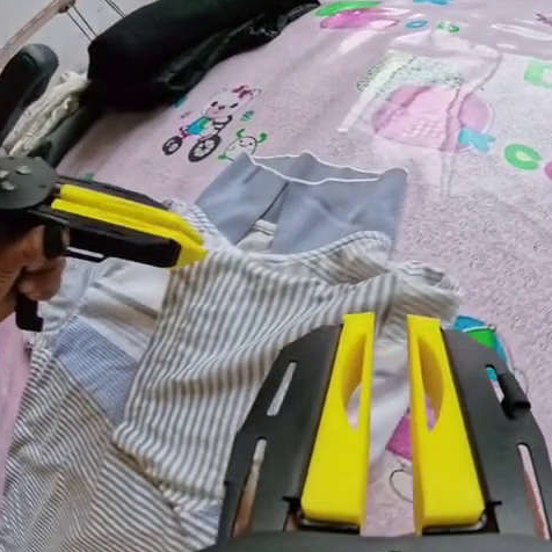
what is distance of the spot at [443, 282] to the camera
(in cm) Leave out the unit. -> 21.9
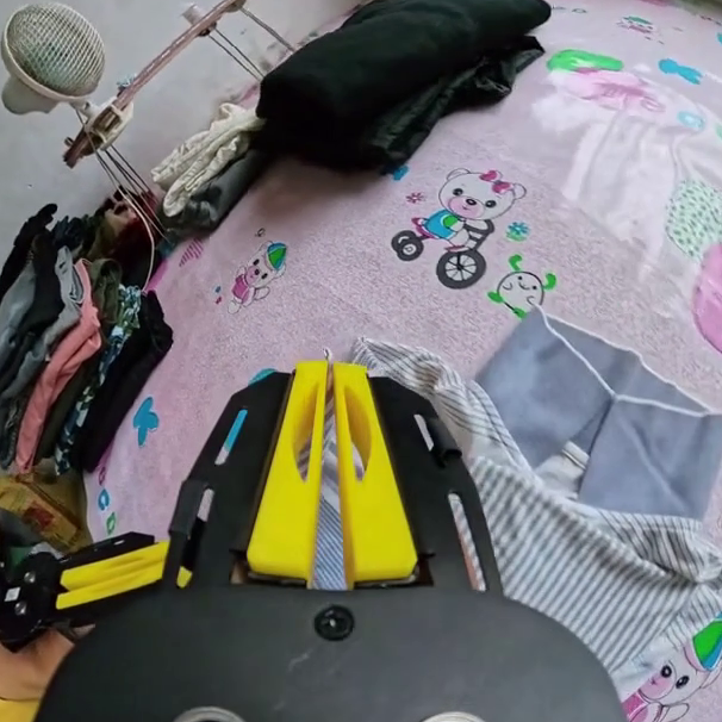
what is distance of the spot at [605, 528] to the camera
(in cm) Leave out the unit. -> 19.0
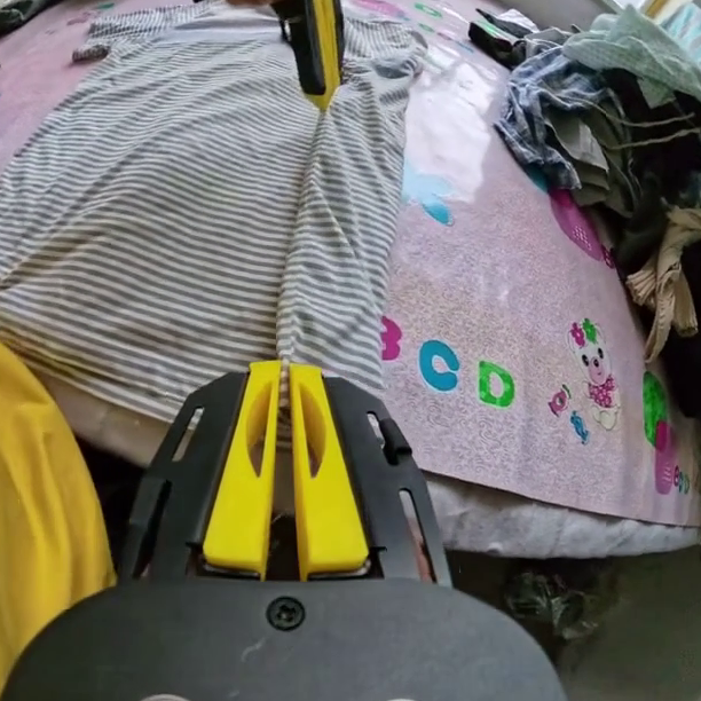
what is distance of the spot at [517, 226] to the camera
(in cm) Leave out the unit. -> 37.9
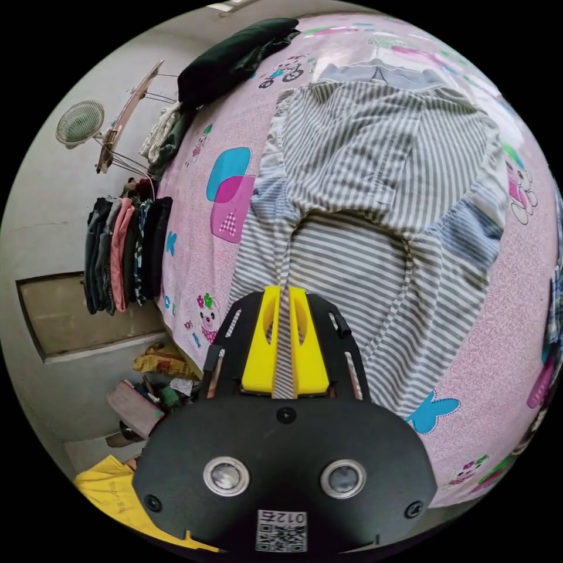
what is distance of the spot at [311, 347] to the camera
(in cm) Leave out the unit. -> 7.4
